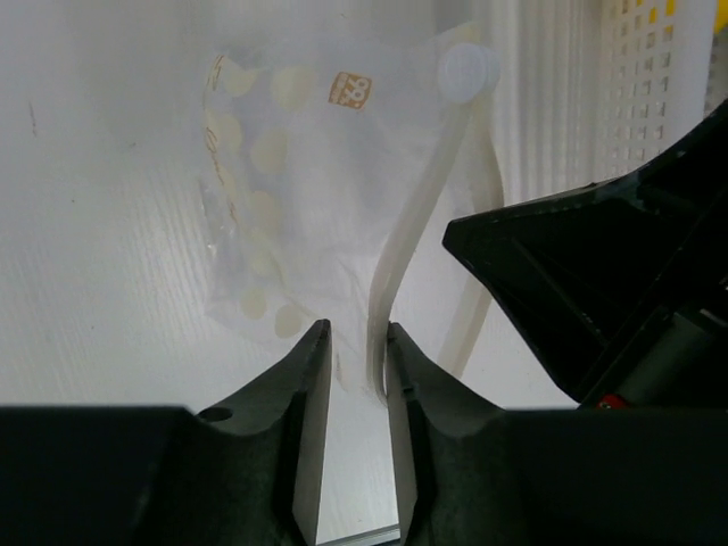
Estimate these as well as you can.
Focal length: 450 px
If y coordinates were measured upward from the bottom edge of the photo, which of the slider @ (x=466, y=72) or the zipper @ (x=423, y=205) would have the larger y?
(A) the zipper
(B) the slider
B
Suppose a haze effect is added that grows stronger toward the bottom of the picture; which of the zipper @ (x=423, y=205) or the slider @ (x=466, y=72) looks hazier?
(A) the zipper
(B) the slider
A
